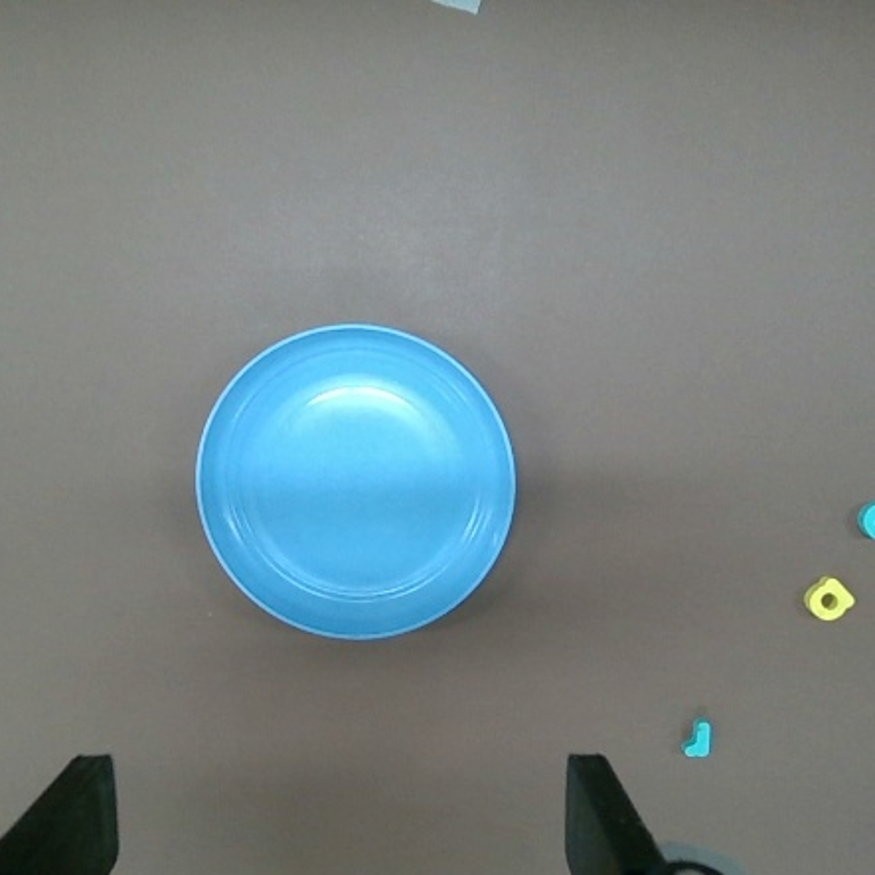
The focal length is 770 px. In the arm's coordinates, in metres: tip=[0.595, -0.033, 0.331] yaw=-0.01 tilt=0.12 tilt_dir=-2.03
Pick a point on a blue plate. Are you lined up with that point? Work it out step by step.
Blue plate: at (356, 482)
Spot straight below the gripper: (401, 480)
Gap right in the picture ~ -0.029 m
Gap up in the picture ~ -0.001 m
Picture right, in the arm's axes = (cos(yaw), sin(yaw)) = (cos(-0.01), sin(-0.01)) = (1.000, -0.010)
Picture up, in the arm's axes = (-sin(yaw), cos(yaw)) = (0.010, 1.000)
Move = gap right * picture right + gap up * picture up = -0.029 * (1.000, -0.010) + (-0.001) * (0.010, 1.000) = (-0.029, -0.001) m
New position = tip + move = (0.595, -0.033) + (-0.029, -0.001) = (0.566, -0.034) m
Distance to move = sqrt((-0.029)**2 + (-0.001)**2) = 0.029 m
Lined up (within 0.02 m)? 0.029 >= 0.02, so no
